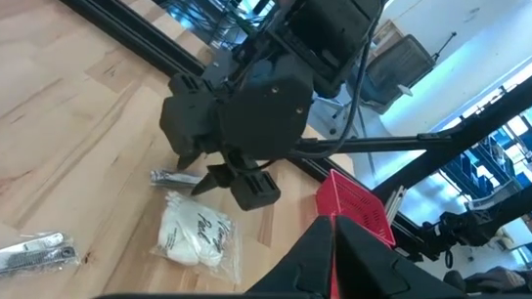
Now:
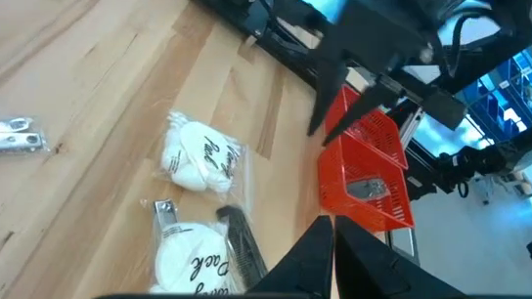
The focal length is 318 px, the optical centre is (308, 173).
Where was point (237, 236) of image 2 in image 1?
out of view
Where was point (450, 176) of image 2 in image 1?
[434, 244]
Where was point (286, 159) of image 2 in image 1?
[284, 244]
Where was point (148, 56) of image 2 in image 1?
[162, 159]
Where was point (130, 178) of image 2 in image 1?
[149, 279]
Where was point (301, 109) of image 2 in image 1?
[295, 193]
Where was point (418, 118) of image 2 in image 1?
[400, 195]
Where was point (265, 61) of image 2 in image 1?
hidden
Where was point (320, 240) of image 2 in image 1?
on the gripper
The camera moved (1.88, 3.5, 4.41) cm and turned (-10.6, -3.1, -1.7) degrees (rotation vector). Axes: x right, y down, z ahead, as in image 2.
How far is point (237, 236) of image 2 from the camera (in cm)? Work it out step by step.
In image 1: out of view, so can't triangulate
Estimated depth ≈ 31.8 cm
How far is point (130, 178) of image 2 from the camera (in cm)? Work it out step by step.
In image 1: (149, 279)
Lens distortion: small
Without the rotation = (149, 279) rotated by (10.6, 3.1, 1.7) degrees = (174, 211)
Parallax in x = 174 − 130 = 44 px
Pixels from centre = 174 − 308 = -134 px
Depth = (focal length × move right − pixels from centre × move ahead) ÷ parallax = (318 × 1.88 − (-134) × 4.41) ÷ 44 = (597.84 − (-590.94)) ÷ 44 = 1188.78 ÷ 44 = 27.0 cm
